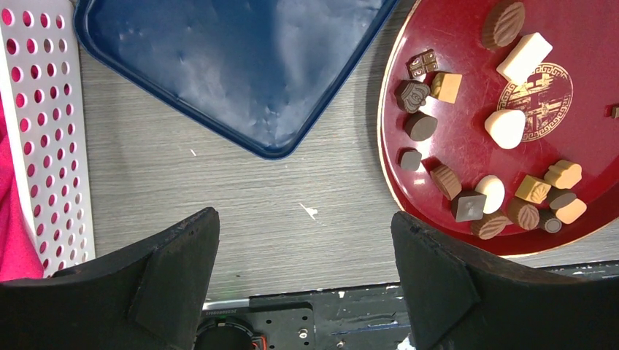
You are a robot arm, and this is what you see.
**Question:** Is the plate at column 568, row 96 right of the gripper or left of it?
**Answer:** right

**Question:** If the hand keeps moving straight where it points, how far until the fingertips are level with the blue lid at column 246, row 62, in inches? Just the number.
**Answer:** 5.8

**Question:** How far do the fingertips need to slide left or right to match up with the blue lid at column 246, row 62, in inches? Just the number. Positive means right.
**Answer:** -1.9

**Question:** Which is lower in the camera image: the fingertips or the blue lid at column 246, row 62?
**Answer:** the fingertips

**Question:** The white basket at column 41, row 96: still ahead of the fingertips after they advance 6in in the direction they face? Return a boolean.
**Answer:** false

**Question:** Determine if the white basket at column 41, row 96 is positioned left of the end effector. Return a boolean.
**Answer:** true

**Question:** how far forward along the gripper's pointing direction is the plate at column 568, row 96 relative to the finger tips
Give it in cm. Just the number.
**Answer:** 15.5

